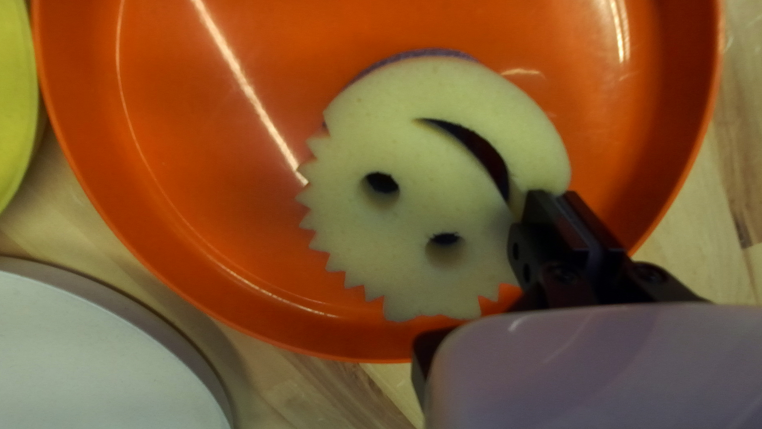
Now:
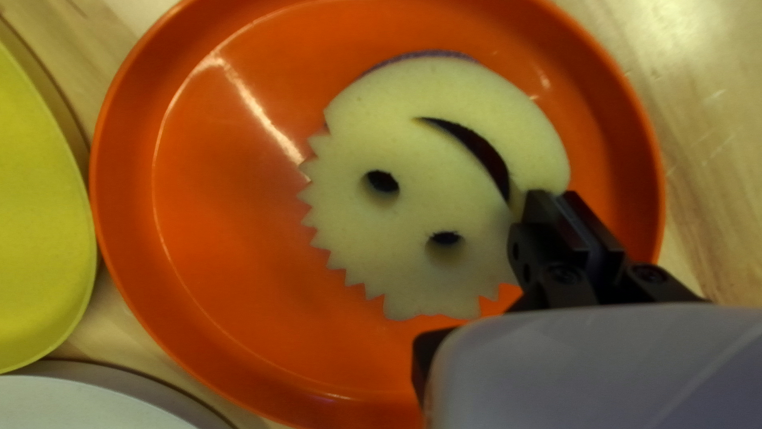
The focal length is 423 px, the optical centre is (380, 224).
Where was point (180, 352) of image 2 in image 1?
[138, 243]
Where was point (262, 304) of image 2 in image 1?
[238, 198]
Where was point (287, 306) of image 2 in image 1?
[268, 202]
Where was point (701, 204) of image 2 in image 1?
[748, 101]
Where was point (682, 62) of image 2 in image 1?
out of view
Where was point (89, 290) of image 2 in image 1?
[27, 152]
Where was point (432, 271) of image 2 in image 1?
moved
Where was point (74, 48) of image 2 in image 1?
out of view
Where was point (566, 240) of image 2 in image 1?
on the gripper
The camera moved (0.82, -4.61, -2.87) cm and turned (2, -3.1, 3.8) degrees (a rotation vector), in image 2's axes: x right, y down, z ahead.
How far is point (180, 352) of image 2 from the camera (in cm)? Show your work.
Match in image 1: (138, 243)
Lens distortion: small
With the camera's turn undone = (138, 243) rotated by (-2, 3.1, -3.8) degrees = (169, 272)
Disparity in y = 272 - 352 = -80 px
Pixels from centre = 272 - 224 = 48 px
Depth = (focal length * move down - pixels from centre * move ahead) / disparity = (423 * (-4.61) - 48 * (-2.87)) / (-80) = (-1950.03 - (-137.76)) / (-80) = -1812.27 / (-80) = 22.7 cm
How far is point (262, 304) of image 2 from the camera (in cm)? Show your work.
Match in image 1: (238, 198)
Lens distortion: small
With the camera's turn undone = (238, 198) rotated by (-2, 3.1, -3.8) degrees = (262, 222)
Disparity in y = 222 - 304 = -82 px
Pixels from centre = 222 - 224 = -2 px
Depth = (focal length * move down - pixels from centre * move ahead) / disparity = (423 * (-4.61) - (-2) * (-2.87)) / (-82) = (-1950.03 - 5.74) / (-82) = -1955.77 / (-82) = 23.9 cm
